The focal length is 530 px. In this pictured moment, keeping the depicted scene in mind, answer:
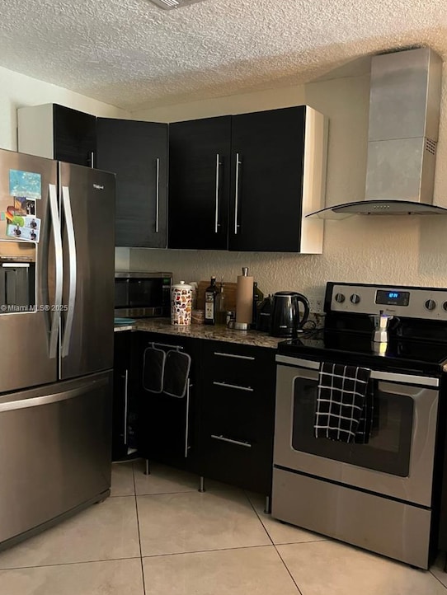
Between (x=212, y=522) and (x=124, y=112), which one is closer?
(x=212, y=522)

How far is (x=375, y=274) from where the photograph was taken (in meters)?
2.94

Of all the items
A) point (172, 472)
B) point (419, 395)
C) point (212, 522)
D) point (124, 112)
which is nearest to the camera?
point (419, 395)

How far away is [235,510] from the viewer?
8.92 ft

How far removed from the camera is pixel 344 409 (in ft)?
7.51

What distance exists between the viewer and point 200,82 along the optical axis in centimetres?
314

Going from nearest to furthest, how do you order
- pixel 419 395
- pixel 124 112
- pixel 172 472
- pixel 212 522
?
pixel 419 395 < pixel 212 522 < pixel 172 472 < pixel 124 112

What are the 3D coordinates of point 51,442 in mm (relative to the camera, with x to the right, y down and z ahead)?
(-783, 660, 2423)

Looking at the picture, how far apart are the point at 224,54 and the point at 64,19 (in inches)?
30.5

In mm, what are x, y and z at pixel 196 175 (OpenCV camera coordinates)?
(-159, -725, 3186)

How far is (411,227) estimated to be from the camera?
2812mm

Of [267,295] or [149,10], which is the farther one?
[267,295]

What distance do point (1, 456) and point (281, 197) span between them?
1.85 meters

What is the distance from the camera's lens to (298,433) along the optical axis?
2.50 m

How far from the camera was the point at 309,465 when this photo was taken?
248cm

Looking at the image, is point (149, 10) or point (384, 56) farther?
point (384, 56)

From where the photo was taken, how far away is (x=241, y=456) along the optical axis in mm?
2720

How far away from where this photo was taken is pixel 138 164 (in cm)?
325

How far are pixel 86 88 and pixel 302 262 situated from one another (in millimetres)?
1710

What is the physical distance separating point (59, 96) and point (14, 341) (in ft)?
5.90

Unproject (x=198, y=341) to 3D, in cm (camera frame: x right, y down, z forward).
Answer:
(-13, 23, 282)

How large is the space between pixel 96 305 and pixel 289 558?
4.78 feet

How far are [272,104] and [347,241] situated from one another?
3.14 feet
